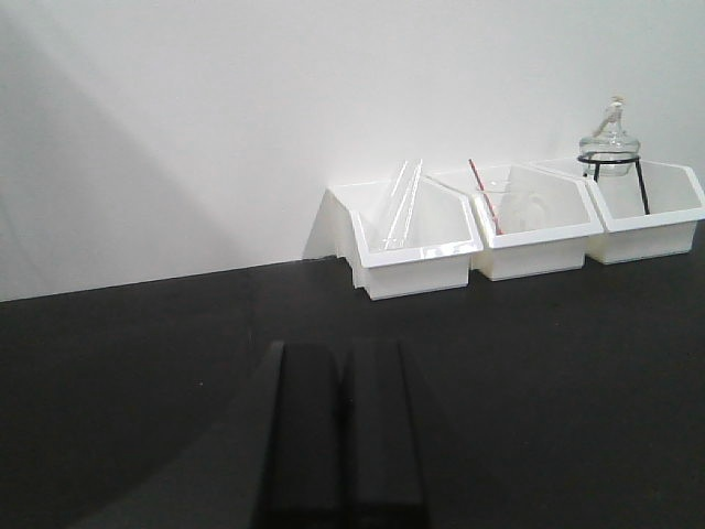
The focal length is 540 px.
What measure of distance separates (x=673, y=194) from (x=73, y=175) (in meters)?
0.824

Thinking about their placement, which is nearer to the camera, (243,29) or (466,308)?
(466,308)

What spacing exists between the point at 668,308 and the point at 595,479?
0.307 metres

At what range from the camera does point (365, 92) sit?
806mm

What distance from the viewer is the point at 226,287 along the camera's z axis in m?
0.764

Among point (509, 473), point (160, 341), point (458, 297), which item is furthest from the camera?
point (458, 297)

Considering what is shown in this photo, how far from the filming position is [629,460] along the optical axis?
370 mm

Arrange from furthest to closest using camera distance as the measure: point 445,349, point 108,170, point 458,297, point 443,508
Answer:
point 108,170 → point 458,297 → point 445,349 → point 443,508

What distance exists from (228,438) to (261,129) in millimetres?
740

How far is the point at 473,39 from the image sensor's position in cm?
81.5

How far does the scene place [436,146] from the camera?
2.789 feet

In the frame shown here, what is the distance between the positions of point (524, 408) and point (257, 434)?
40.2 centimetres

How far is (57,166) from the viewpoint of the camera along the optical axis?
2.464ft

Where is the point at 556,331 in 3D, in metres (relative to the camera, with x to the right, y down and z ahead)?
(0.220, 0.092, 0.557)

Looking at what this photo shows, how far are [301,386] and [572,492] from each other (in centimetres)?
32.1

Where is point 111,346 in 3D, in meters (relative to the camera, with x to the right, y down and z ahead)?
(-0.254, 0.118, 0.608)

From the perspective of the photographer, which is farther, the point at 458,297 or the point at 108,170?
the point at 108,170

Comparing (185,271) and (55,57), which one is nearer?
(55,57)

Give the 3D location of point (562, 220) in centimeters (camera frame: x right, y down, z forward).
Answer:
(29.6, -2.6, 72.9)

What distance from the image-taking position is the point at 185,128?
2.529ft

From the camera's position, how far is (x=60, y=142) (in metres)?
0.743

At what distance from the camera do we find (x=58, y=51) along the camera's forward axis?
716 millimetres

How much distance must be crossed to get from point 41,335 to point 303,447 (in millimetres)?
675
